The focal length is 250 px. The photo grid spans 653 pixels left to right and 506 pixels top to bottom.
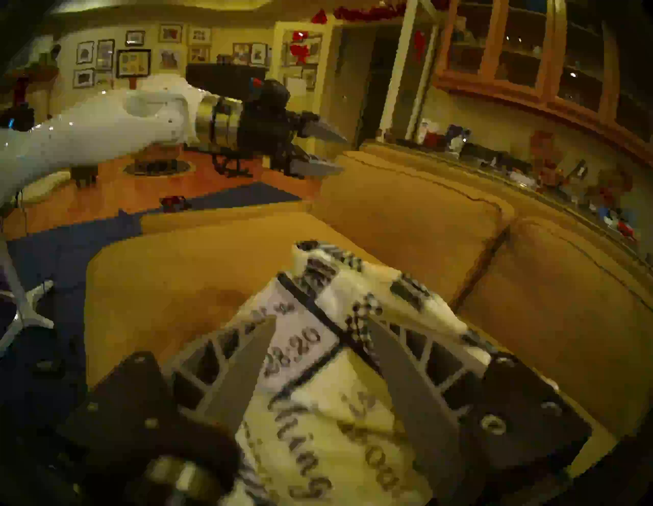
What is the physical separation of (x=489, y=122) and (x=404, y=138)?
732mm

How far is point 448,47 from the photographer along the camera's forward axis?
64.30 inches

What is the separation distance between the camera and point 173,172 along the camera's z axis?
3025 millimetres

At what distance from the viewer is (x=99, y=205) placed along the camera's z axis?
2.036m

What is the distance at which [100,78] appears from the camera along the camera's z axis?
3.028 meters

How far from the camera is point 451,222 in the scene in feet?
2.033

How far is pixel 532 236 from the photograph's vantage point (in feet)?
1.687

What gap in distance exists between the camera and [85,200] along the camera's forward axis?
2.081m

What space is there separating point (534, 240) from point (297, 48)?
388.0cm

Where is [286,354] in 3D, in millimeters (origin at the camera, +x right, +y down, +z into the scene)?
(-39, 115, 268)

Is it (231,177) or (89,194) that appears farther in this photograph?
(231,177)

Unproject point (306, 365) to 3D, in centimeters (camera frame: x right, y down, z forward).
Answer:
(-1.6, 12.4, 26.3)

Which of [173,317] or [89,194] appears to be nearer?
[173,317]

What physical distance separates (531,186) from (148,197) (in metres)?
3.207

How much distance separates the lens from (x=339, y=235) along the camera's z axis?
0.791 m

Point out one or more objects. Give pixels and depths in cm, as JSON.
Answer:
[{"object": "blanket", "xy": [318, 406], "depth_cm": 23.3}]

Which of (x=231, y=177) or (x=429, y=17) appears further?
(x=231, y=177)

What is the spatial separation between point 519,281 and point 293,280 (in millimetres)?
521
